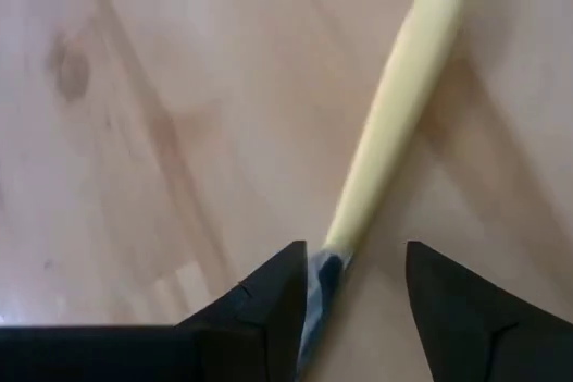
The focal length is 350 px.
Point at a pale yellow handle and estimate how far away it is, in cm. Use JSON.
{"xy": [422, 45], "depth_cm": 12.2}
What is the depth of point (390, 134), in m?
0.120
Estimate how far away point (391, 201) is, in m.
0.126
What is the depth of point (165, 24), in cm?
16.4
